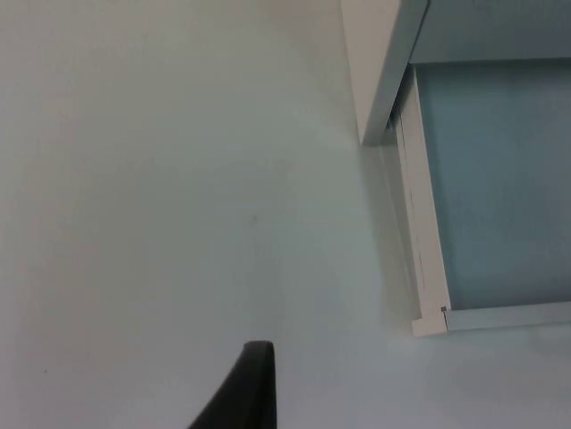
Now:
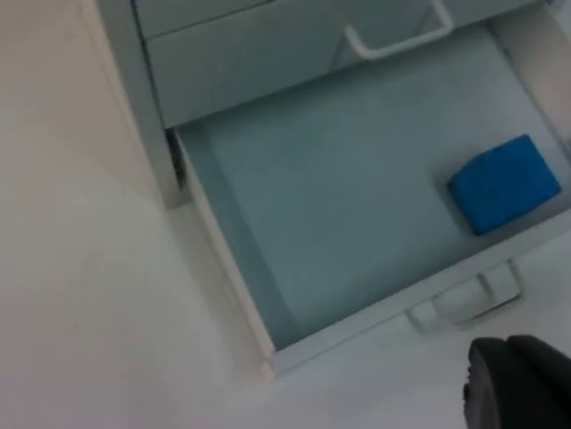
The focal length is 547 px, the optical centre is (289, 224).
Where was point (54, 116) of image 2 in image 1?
[283, 27]
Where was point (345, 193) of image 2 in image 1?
[546, 185]
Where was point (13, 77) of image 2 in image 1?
out of view
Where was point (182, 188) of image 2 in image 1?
[387, 128]
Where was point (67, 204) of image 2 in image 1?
[274, 112]
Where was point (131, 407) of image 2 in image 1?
[284, 311]
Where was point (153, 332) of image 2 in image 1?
[320, 253]
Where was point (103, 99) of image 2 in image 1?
[331, 23]
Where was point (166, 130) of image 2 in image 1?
[407, 65]
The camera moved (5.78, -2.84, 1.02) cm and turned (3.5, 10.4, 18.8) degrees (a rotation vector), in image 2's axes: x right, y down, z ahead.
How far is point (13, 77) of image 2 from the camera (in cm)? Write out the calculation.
In image 1: out of view, so can't triangulate
Depth by eye ~ 49.6 cm
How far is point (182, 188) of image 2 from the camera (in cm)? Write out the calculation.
In image 1: (387, 128)
Lens distortion: small
Without the rotation = (387, 128) rotated by (-3.5, -10.4, -18.8) degrees = (258, 153)
Shift in x = 258 - 182 = 76 px
Pixels from centre = 258 - 289 = -31 px
Depth = (focal length * move right - pixels from centre * move ahead) / shift = (547 * 5.78 - (-31) * 1.02) / 76 = (3161.66 - (-31.62)) / 76 = 3193.28 / 76 = 42.0 cm
